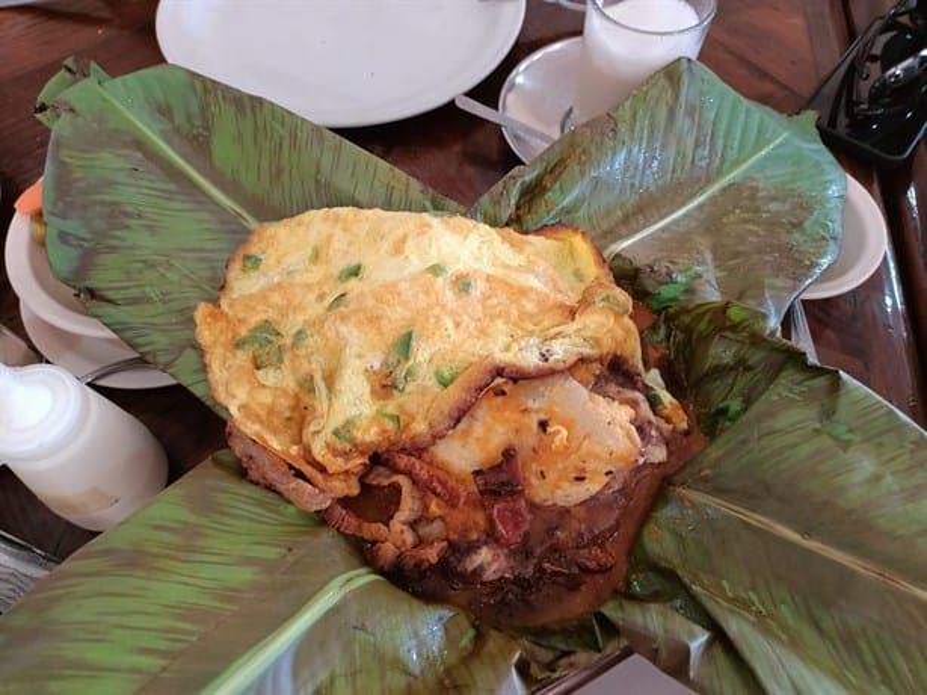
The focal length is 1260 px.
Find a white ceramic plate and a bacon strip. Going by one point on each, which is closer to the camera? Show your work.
White ceramic plate: pixel (88, 354), depth ≈ 69.9 cm
Bacon strip: pixel (505, 499), depth ≈ 56.3 cm
Compare the depths: 56.3 < 69.9
Closer to the camera: bacon strip
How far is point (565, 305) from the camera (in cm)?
59.6
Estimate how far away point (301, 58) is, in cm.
85.0
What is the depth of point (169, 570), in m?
0.536
